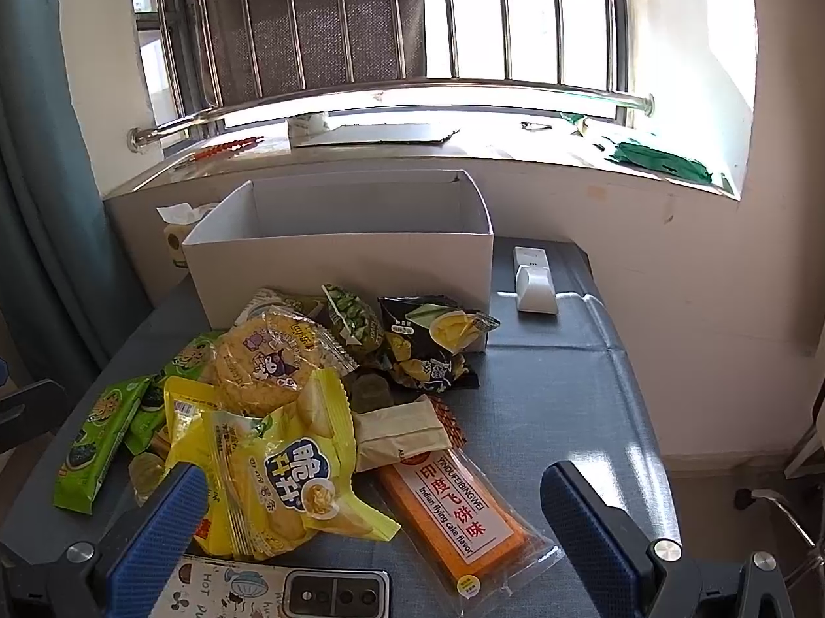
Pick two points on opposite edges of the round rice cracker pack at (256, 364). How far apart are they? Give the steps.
Real span ≈ 9.1 cm
Endpoints: (216, 385), (326, 330)
Apparent span = √((326 - 216)² + (385 - 330)²) = 123 px
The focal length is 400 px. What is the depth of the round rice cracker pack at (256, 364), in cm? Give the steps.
Depth = focal length · real span / apparent span = 400 · 9.1 / 123 = 29.6 cm
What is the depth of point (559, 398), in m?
0.317
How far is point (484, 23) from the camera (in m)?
0.668
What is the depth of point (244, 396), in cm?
26.9
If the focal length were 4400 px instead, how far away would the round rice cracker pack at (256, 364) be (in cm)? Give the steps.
Depth = focal length · real span / apparent span = 4400 · 9.1 / 123 = 325.5 cm
